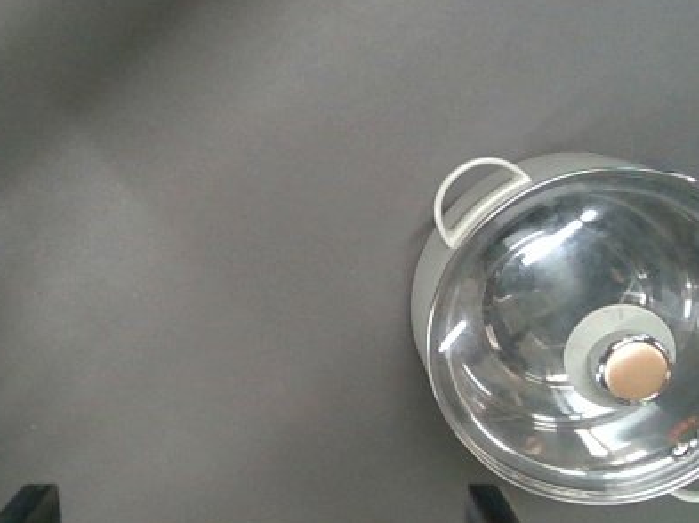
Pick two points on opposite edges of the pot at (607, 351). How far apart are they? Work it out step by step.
Real span ≈ 23.6 cm
Edges: (556, 496), (637, 164)
Span in pixels = sqrt((637 - 556)^2 + (496 - 164)^2) = 342 px
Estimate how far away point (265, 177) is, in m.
0.601
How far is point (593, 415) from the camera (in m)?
0.516
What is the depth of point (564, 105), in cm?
56.7
